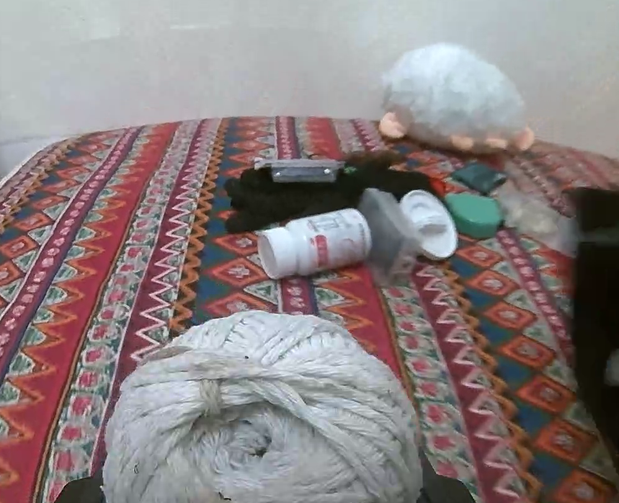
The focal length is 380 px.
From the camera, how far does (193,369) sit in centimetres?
7.2

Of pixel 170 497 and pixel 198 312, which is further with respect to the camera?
pixel 198 312

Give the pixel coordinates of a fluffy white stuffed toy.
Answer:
(454, 100)

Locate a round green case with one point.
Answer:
[474,214]

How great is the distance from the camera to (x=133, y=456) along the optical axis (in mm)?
59

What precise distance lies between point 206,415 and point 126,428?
0.060ft

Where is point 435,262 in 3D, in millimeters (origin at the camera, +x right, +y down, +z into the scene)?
(107, 7, 314)

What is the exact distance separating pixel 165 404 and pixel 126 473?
1.7 centimetres

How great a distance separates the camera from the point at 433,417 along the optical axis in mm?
200

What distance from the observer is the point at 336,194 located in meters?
0.342

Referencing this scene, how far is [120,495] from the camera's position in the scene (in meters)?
0.057

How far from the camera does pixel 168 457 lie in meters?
0.058

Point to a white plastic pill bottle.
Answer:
(315,249)

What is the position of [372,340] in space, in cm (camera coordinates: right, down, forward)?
(4.2, 5.7, 24.4)

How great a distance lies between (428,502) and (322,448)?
34mm

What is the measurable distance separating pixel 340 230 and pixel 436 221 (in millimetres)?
86

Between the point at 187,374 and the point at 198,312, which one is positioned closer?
the point at 187,374

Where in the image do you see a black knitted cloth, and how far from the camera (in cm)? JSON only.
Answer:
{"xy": [299, 198], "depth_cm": 33.9}

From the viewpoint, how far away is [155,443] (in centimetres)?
6.0

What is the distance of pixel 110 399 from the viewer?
0.191 m

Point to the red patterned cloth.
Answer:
(32, 327)
